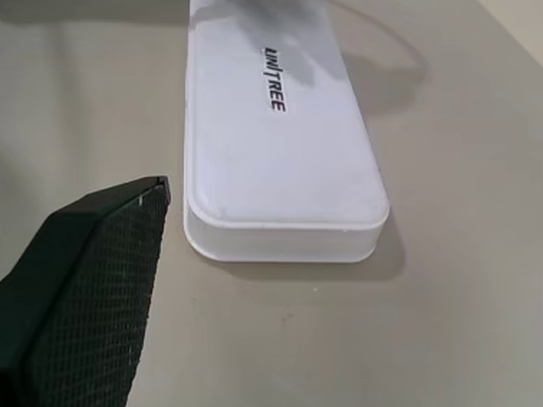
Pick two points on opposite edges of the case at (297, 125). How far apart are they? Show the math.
Real span ≈ 9.0 cm
Edges: (186, 125), (364, 125)
Span in pixels = 364 − 186 = 178 px
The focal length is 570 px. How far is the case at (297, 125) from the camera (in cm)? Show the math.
Depth = focal length × real span ÷ span in pixels = 570 × 9.0 ÷ 178 = 28.8 cm
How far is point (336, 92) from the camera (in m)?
0.311
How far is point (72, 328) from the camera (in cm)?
6.4
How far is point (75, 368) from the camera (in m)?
0.065
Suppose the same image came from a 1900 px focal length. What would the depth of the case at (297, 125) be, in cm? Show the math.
Depth = focal length × real span ÷ span in pixels = 1900 × 9.0 ÷ 178 = 96.1 cm
